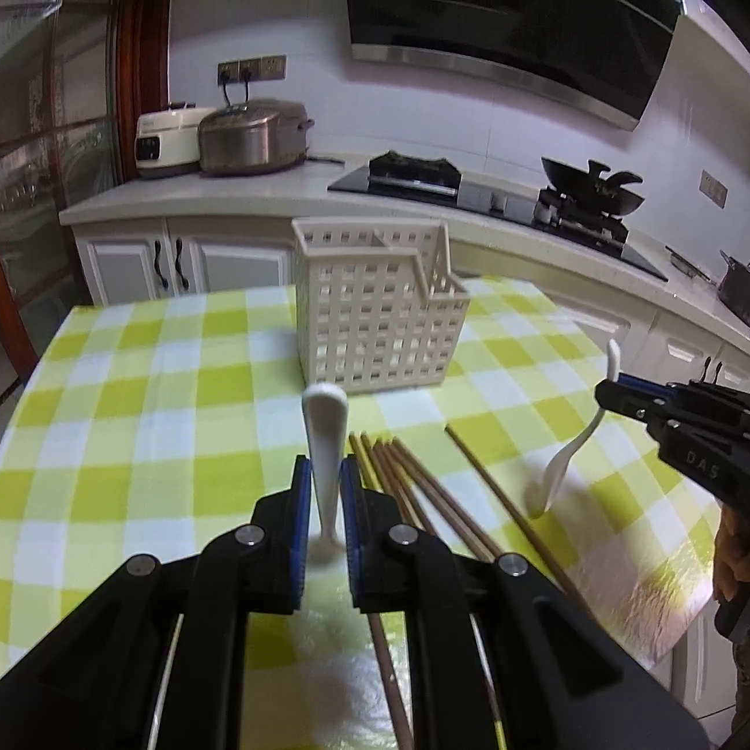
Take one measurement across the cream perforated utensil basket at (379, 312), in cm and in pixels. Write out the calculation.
True size ≈ 16.3 cm
Edge pixels: (379, 219), (387, 390)
Size in the image = √((387 − 379)² + (390 − 219)²) = 171 px
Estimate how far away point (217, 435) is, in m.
0.297
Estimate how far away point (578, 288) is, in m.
0.549
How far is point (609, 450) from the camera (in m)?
0.290
